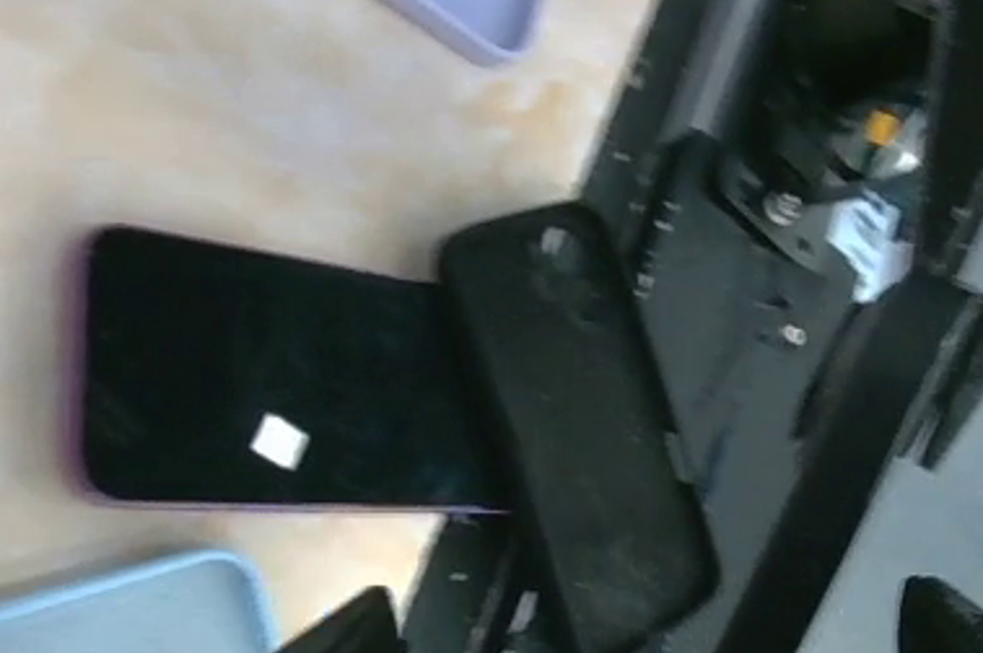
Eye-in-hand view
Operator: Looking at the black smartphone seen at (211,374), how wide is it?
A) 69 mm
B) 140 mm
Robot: A
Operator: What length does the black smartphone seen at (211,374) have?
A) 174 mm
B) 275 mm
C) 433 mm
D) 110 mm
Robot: D
